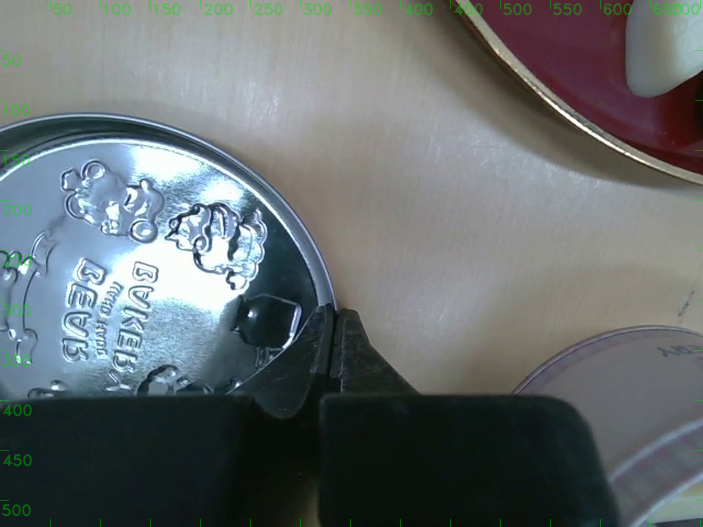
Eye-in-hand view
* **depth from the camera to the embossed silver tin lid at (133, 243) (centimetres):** 13.6
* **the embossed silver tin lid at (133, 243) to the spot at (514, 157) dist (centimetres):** 12.8
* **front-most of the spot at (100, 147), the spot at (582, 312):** spot at (100, 147)
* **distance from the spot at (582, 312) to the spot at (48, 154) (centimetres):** 19.0
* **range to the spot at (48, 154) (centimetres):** 12.9
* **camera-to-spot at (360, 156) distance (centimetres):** 14.1
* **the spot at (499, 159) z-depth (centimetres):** 14.5
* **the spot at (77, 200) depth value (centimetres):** 13.2
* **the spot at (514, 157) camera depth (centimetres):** 14.5
